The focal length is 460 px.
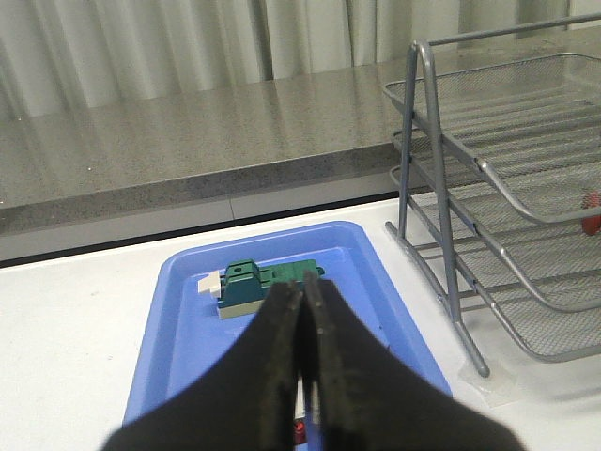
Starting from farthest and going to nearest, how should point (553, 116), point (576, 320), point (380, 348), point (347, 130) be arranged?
point (347, 130) → point (553, 116) → point (576, 320) → point (380, 348)

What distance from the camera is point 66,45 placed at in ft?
3.820

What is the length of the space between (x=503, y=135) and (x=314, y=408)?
18.94 inches

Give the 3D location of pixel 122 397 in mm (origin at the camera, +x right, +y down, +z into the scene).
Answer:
(-172, 186, 448)

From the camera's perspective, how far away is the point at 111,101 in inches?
49.11

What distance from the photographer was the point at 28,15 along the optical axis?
1.153m

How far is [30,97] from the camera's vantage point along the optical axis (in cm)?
120.6

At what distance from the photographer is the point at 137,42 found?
115.2 centimetres

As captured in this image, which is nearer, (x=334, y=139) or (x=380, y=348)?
(x=380, y=348)

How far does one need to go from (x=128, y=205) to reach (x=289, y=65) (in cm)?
69.9

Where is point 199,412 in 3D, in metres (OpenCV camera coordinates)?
(-0.014, 0.029, 0.065)

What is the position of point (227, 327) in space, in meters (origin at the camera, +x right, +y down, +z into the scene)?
(-0.082, 0.136, 0.513)

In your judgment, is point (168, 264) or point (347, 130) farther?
point (347, 130)

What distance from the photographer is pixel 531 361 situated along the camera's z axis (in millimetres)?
419

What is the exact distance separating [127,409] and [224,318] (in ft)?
0.483

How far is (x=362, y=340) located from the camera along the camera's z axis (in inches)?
3.33

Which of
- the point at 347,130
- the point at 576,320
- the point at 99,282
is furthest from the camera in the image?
the point at 347,130

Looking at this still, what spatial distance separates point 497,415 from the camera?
1.230ft

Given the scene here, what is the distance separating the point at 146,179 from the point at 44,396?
32.7cm

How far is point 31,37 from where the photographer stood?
1.166m

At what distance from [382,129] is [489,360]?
0.427 m

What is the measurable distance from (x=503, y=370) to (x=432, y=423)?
0.406 metres
